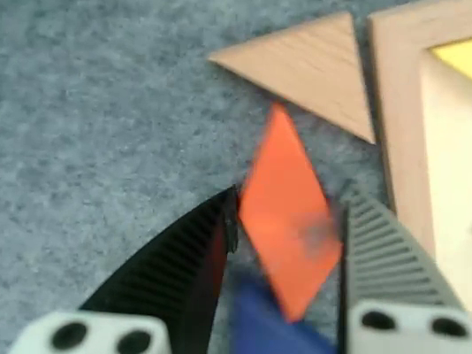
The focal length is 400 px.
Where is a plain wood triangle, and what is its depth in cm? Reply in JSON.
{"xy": [307, 62], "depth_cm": 9.6}
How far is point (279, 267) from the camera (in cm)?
12.4
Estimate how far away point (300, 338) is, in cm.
13.2
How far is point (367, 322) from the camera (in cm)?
7.6
